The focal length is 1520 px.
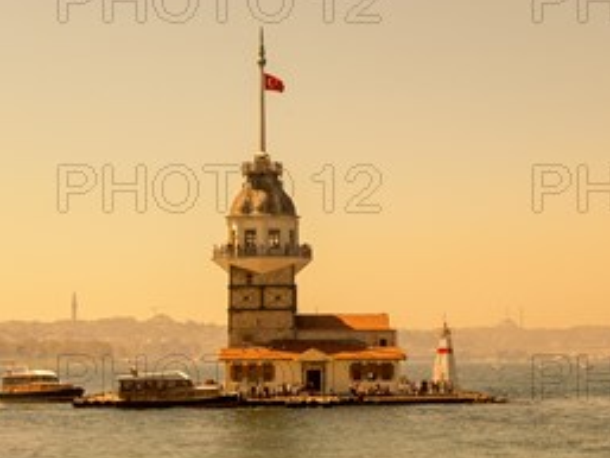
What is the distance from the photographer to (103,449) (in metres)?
77.0

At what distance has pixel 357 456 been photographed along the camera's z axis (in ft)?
229

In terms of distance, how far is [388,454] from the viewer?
7094 centimetres

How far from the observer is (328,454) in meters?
71.3
